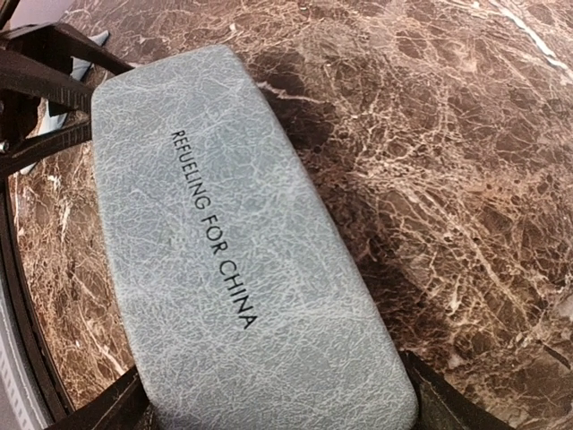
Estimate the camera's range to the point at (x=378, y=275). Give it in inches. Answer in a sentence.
The picture puts the point at (x=378, y=275) at a depth of 4.2in.
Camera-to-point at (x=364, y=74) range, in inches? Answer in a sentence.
The range from the camera to the point at (x=364, y=74) is 5.0in.
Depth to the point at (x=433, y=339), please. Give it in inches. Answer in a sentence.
In camera coordinates, the point at (x=433, y=339) has a depth of 3.7in.
